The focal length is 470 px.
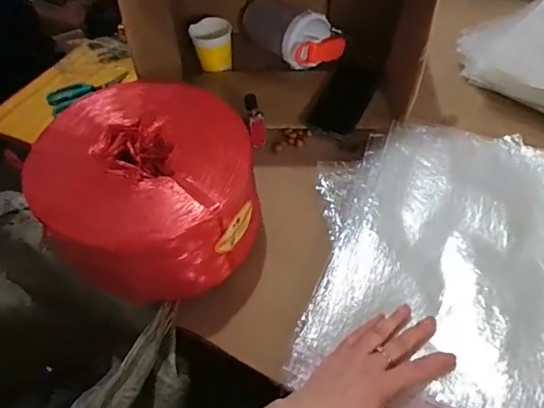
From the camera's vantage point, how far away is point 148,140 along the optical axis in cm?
59.0

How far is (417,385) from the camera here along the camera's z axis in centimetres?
46.3

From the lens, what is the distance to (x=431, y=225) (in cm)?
57.6

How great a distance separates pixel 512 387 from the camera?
451 mm

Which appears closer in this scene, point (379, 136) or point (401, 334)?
point (401, 334)

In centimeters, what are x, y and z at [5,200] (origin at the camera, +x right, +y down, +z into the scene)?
(-39.6, -0.5, 69.3)

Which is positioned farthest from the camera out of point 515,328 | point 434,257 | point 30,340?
point 30,340

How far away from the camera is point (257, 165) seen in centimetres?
68.8

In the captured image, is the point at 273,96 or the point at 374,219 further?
the point at 273,96

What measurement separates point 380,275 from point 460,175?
0.187m

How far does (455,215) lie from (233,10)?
56.1 cm

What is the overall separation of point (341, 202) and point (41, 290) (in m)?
0.476

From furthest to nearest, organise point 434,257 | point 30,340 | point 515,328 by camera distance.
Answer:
point 30,340
point 434,257
point 515,328

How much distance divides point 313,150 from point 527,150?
298 mm

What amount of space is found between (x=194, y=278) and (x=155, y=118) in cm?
20.6

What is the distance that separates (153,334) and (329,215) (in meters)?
0.267

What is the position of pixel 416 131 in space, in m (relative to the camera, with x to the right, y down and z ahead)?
(0.208, -0.105, 0.669)

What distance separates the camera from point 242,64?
89.1 centimetres

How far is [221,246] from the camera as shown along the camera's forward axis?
52.7 centimetres

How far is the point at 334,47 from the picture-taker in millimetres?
797

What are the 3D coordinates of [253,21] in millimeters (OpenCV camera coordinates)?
(-35, -351, 897)

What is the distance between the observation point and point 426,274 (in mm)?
538
